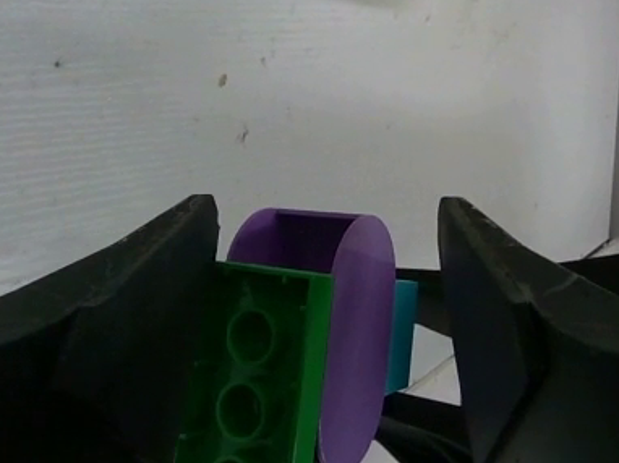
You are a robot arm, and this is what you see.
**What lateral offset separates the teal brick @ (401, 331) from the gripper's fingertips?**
right by 1.8 centimetres

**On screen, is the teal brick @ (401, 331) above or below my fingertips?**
below

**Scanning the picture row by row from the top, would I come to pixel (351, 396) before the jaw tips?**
no

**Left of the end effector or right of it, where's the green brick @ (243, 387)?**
left

